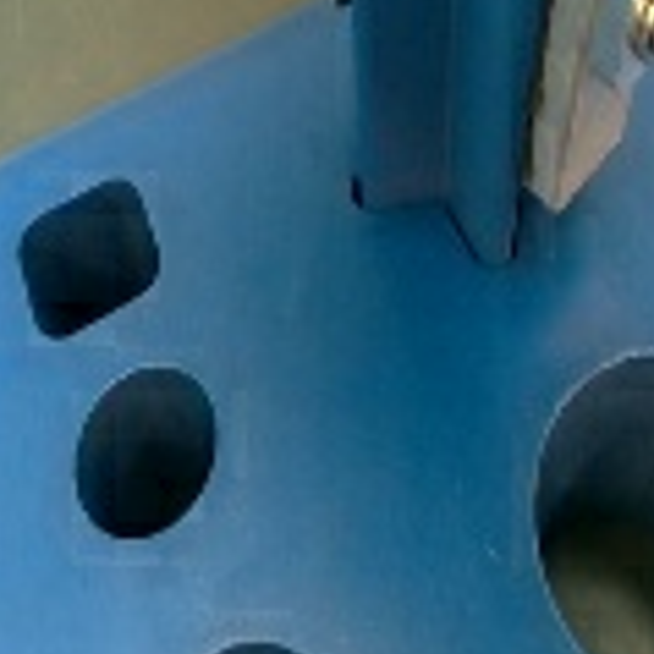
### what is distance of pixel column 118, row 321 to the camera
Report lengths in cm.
15.2 centimetres.

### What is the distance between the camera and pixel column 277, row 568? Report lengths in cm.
13.0 centimetres.

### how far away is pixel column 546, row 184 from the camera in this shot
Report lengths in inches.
5.1 inches.

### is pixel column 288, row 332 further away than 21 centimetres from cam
Nope.

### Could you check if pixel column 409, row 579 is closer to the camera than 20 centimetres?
Yep.

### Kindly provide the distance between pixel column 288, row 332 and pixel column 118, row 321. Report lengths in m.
0.030 metres.

